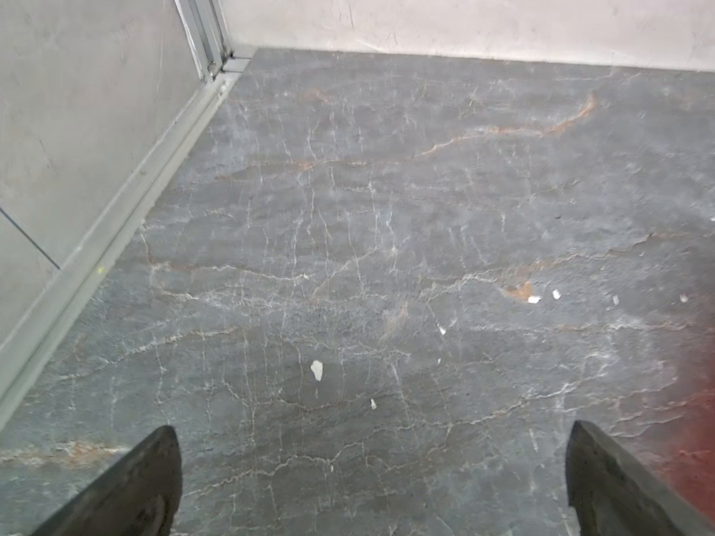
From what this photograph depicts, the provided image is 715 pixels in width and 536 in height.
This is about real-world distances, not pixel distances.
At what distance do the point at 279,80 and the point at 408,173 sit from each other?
0.602 ft

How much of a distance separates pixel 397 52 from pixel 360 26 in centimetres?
5.0

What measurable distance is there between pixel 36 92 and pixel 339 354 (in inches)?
11.11

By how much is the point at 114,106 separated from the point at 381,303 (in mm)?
301

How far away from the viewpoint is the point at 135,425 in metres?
0.201

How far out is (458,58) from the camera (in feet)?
1.271

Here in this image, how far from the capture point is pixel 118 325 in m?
0.234

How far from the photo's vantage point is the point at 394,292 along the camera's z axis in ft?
0.769

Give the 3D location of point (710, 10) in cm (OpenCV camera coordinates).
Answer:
(35.2, -23.9, 35.1)

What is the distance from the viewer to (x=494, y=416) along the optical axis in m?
0.192

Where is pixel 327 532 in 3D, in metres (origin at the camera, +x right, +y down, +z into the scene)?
(-0.012, 0.102, 0.172)

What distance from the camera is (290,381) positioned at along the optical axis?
8.20 inches

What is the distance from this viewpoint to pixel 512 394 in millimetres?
197

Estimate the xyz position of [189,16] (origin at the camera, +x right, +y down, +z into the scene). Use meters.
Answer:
(-0.188, -0.265, 0.422)

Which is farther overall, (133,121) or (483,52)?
(483,52)

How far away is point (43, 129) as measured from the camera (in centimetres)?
28.8

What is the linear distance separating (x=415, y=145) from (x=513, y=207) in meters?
0.094

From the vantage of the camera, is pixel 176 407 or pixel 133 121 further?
pixel 133 121

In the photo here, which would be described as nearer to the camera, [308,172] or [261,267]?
[261,267]

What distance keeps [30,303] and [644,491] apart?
0.363 m

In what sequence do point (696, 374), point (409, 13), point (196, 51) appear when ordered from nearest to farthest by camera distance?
1. point (696, 374)
2. point (409, 13)
3. point (196, 51)

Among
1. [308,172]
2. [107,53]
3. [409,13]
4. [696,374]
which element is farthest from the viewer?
[409,13]

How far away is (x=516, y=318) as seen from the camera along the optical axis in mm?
220
